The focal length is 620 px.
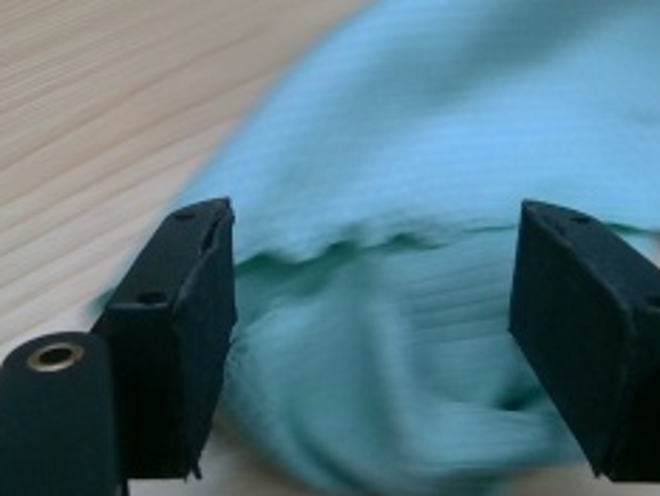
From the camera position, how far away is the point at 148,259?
8.0cm

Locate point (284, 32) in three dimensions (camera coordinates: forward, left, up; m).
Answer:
(0.171, 0.013, 0.061)

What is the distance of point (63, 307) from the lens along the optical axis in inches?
5.11

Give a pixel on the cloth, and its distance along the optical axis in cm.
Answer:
(451, 299), 10.9 cm

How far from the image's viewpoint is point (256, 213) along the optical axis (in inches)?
4.28

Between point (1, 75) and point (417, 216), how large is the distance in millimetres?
126

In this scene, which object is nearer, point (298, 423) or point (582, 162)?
point (298, 423)

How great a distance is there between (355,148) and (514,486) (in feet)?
0.210

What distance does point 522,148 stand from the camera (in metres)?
0.130

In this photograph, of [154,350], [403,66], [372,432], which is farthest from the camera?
[403,66]

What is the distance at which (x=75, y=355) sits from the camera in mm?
67

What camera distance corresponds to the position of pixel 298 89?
0.367 feet

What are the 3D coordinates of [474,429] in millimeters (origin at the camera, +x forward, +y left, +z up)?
(94, -21, -27)

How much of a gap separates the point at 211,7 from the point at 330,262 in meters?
0.105

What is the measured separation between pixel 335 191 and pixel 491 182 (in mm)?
33

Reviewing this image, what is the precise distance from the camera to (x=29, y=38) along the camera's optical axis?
0.173m

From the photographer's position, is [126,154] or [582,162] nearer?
[582,162]

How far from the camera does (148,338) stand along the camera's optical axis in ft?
0.228
